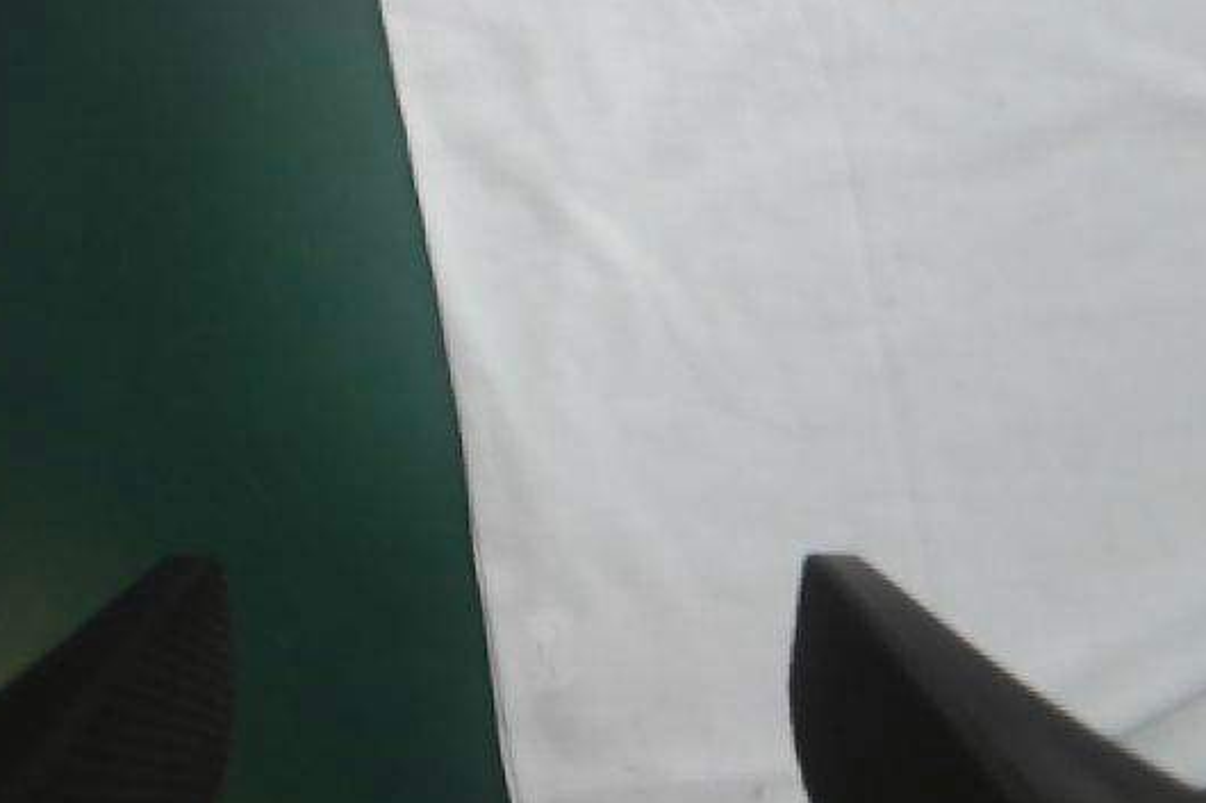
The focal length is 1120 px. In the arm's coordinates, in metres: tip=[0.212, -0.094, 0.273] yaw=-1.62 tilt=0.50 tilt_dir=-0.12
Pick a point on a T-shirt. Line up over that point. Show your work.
T-shirt: pixel (815, 260)
Going straight down, the gripper lands at: (493, 545)
Error right in the picture ≈ 0.097 m
Error up in the picture ≈ 0.080 m
Picture right, in the arm's axes = (cos(yaw), sin(yaw)) = (cos(-1.62), sin(-1.62)) = (-0.049, -0.999)
Picture up, in the arm's axes = (-sin(yaw), cos(yaw)) = (0.999, -0.049)
Move = error right × picture right + error up × picture up = 0.097 × (-0.049, -0.999) + 0.080 × (0.999, -0.049) = (0.075, -0.101) m
Goal = tip + move = (0.212, -0.094) + (0.075, -0.101) = (0.287, -0.195) m
Length of the move = √(0.075² + (-0.101)²) = 0.126 m
Already lined up (within 0.02 m)? 0.126 ≥ 0.02, so no
